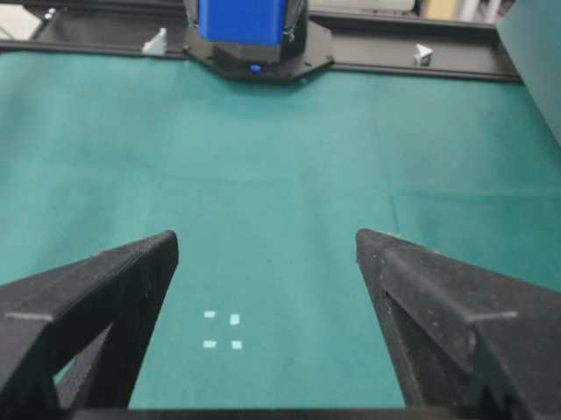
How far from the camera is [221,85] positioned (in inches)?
27.42

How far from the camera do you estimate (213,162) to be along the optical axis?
0.59 m

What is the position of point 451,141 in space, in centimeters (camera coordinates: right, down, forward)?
(20.2, -9.0, 65.9)

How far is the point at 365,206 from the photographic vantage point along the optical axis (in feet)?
1.84

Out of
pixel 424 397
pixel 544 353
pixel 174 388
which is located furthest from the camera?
pixel 174 388

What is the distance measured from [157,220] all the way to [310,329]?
176 millimetres

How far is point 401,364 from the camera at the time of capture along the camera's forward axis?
0.13 meters

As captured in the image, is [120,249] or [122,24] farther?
[122,24]

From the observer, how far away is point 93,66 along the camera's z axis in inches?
27.55

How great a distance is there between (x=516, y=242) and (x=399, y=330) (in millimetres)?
458

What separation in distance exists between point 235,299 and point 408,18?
0.57 meters

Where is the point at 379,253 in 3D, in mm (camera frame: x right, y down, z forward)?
(25, 8, 139)

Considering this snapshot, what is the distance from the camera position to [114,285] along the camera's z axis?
115 millimetres

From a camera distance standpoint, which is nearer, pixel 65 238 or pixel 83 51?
pixel 65 238

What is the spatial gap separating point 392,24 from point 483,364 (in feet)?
2.67

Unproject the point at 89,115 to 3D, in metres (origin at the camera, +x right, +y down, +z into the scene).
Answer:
(-0.206, -0.113, 0.626)

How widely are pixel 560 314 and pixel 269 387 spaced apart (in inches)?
13.40

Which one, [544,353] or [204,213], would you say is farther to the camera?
[204,213]

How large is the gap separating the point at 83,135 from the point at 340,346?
353 millimetres

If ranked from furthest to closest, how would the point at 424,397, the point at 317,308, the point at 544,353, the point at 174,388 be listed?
the point at 317,308 > the point at 174,388 > the point at 424,397 > the point at 544,353

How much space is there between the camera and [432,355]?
12.3cm

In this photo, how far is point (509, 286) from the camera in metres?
0.10

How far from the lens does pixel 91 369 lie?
120 mm
